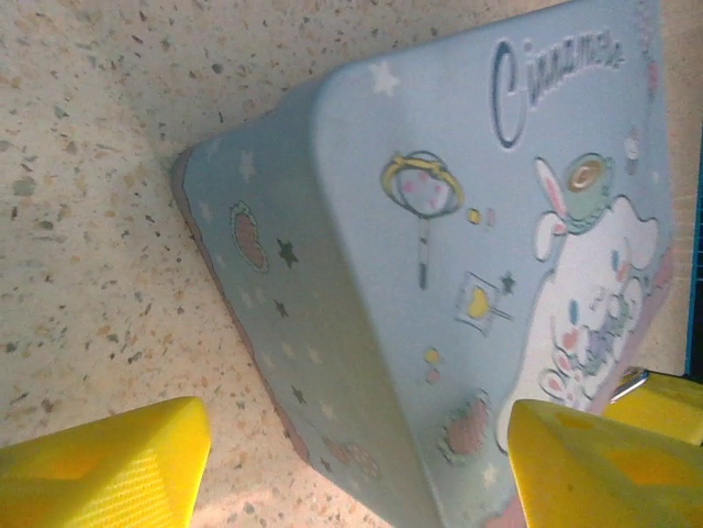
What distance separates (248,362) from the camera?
0.142 metres

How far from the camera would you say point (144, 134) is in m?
0.118

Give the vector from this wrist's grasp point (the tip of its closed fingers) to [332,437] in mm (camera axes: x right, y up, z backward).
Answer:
(-7, -14, -26)

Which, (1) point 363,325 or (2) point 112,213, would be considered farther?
(2) point 112,213

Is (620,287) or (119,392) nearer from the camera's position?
(119,392)

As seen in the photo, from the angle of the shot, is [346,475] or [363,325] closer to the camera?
[363,325]

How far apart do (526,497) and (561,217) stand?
73 millimetres

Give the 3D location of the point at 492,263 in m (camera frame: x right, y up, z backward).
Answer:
(0.032, 0.000, -0.098)

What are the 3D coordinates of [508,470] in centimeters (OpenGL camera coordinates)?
(3.9, -5.2, -10.7)

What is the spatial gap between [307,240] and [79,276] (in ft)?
0.229

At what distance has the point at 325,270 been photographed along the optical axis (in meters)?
0.079

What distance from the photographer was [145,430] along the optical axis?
7.4 centimetres

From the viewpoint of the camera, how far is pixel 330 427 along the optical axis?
0.382 feet

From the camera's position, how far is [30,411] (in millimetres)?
104

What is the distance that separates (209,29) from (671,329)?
1.797ft

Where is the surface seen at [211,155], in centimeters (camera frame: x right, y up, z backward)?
(-3.2, 2.5, -9.9)

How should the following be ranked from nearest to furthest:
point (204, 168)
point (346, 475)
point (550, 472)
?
point (550, 472) < point (204, 168) < point (346, 475)

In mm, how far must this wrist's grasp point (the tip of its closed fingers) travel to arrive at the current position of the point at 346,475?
43

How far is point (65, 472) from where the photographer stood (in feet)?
0.230

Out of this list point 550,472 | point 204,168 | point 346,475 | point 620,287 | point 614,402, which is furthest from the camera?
point 614,402

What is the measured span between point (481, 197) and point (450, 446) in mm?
54

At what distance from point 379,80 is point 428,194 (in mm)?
23

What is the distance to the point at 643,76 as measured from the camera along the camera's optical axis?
15.2cm

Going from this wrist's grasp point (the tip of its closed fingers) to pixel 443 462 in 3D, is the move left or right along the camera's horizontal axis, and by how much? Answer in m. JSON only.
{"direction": "right", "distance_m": 0.018}

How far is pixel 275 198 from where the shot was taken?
8.1cm

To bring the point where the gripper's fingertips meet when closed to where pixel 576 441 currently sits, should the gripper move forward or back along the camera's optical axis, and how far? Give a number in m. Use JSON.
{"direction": "back", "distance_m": 0.023}

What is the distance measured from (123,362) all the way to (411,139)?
0.097m
